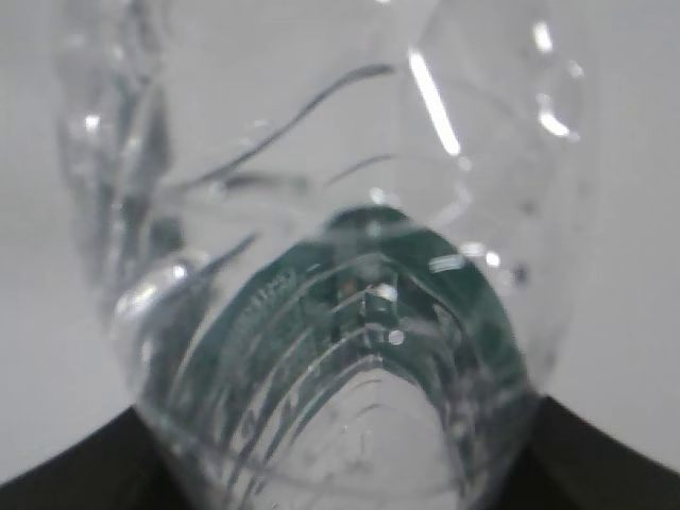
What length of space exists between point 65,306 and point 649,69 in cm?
34.5

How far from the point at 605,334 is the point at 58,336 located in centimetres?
30.7

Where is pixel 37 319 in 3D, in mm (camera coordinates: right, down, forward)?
(-169, 46, 292)

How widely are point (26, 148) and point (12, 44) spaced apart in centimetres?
4.8

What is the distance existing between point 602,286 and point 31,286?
0.308 metres

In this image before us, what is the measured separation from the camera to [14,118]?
0.802 feet

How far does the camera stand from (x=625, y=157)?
0.281 m

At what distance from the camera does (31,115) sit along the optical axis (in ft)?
0.822

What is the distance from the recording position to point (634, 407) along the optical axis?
0.284 m

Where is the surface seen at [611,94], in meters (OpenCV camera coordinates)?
(0.144, -0.076, 0.282)

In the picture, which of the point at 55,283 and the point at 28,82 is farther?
the point at 55,283

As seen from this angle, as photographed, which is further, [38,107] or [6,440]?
[6,440]

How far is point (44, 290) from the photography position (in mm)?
289

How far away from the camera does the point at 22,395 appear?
301mm

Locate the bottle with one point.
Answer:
(318, 158)

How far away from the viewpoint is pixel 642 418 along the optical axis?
0.281 m

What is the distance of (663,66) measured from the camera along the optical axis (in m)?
0.272
